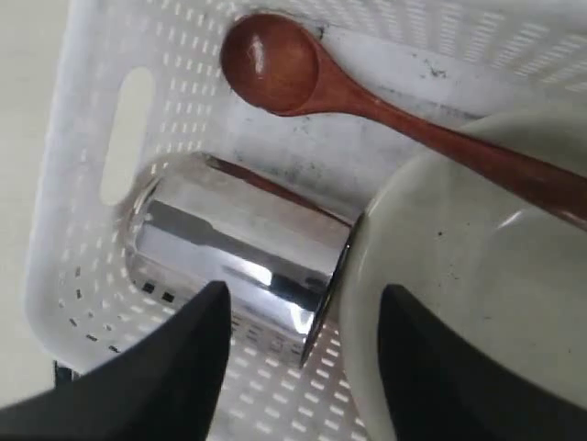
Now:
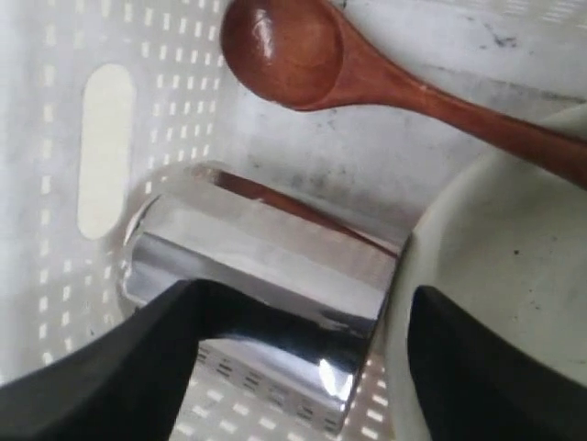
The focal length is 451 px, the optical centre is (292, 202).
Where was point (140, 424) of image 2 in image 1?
on the gripper
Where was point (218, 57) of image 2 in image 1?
[217, 70]
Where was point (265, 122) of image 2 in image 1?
[251, 124]
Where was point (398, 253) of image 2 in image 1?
[352, 224]
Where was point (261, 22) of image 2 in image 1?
[254, 45]
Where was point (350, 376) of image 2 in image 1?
[312, 315]
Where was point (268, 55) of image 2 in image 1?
[258, 71]
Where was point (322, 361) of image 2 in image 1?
[291, 305]
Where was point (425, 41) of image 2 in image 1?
[380, 69]
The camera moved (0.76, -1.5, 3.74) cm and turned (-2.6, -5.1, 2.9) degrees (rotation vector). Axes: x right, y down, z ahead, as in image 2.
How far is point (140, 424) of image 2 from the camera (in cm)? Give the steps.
Match in image 1: it moves with the camera, so can't triangulate
Depth by eye ≈ 8.1 cm
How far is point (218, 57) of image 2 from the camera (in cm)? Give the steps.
Match in image 1: (217, 70)
Lens distortion: small
Corrected for the turn = (217, 70) rotated by (2.6, 5.1, -2.9) degrees = (250, 52)
Disparity in x = 250 - 218 = 32 px
Pixels from centre = 250 - 292 = -42 px
Depth = (focal length · move right - pixels from centre · move ahead) / disparity = (451 · 0.76 - (-42) · 3.74) / 32 = (342.76 - (-157.08)) / 32 = 499.84 / 32 = 15.6 cm
